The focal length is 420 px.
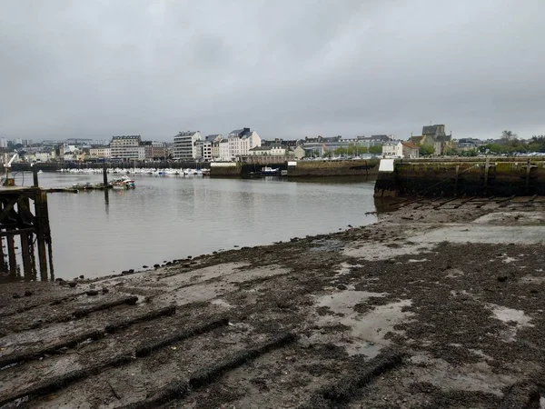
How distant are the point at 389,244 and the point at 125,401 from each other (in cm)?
1153

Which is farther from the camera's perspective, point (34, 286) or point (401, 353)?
point (34, 286)

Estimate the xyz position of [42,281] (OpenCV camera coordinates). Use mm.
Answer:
(-7646, 2549, 13797)

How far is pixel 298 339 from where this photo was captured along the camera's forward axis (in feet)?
21.4

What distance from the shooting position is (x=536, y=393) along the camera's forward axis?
4695mm

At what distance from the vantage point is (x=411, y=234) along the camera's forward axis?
673 inches

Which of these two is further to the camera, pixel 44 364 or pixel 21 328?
pixel 21 328

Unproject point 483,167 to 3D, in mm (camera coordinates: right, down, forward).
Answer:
(15979, -2783, 31438)

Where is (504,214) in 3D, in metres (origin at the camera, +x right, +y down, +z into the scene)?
(11.76, 0.48, 21.06)

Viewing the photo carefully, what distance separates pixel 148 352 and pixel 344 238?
41.3 ft

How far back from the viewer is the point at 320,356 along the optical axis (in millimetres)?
5871

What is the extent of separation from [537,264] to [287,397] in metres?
8.36

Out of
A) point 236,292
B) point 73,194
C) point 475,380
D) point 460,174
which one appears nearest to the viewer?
point 475,380

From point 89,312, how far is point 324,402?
5644 millimetres

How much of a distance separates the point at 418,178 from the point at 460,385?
32.1 meters

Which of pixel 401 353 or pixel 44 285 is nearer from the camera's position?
pixel 401 353

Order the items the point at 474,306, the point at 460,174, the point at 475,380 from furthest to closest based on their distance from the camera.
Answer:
the point at 460,174 > the point at 474,306 > the point at 475,380

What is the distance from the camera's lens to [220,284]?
34.6 ft

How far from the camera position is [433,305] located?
25.4ft

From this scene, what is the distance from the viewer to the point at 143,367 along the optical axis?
5.75m

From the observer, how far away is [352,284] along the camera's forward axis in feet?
31.5

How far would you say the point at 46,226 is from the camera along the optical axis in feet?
58.4

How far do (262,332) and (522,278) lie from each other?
617 cm
